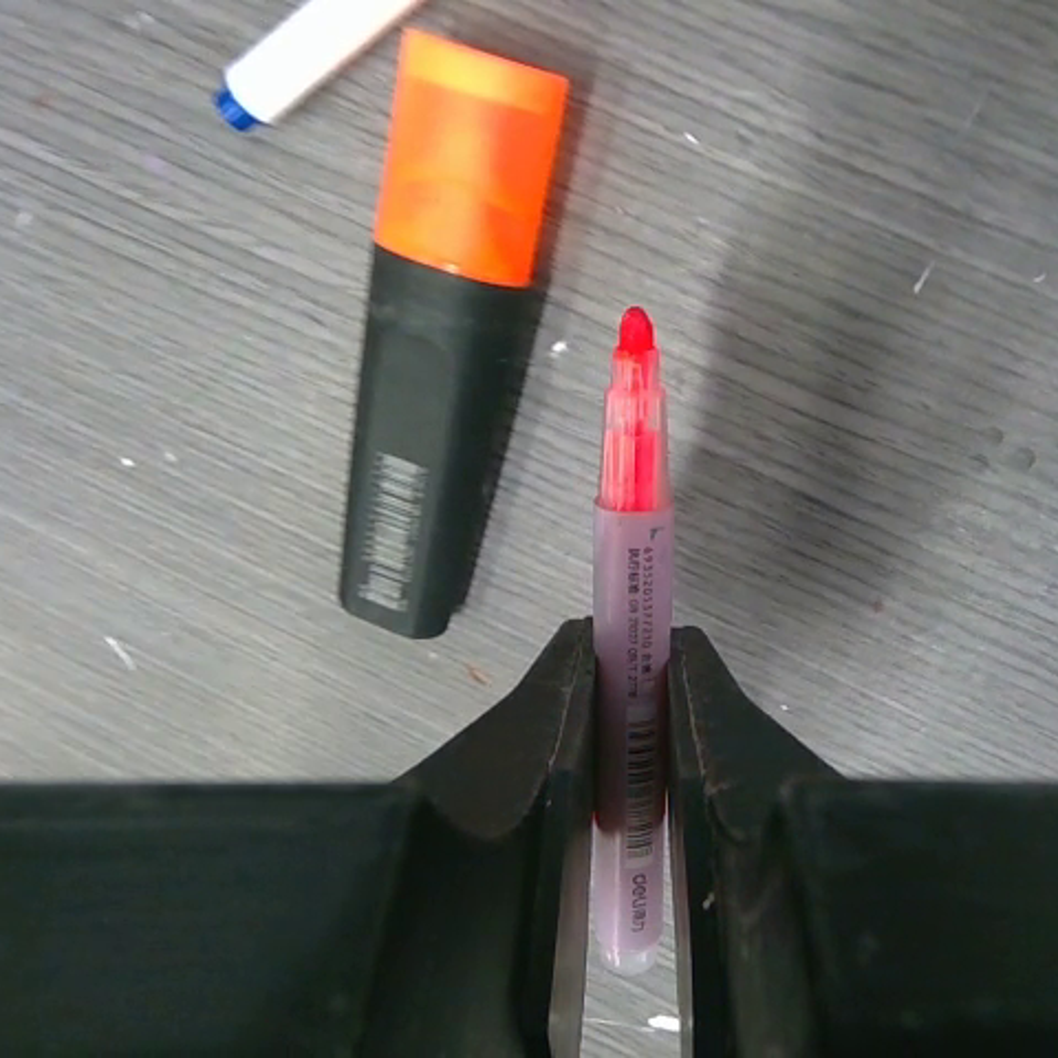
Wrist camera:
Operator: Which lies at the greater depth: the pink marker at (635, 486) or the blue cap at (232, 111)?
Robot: The blue cap
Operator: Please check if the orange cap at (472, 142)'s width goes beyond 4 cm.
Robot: No
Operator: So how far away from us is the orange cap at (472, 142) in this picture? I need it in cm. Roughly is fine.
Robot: 13 cm
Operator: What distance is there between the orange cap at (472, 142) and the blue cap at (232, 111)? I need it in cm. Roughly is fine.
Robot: 5 cm
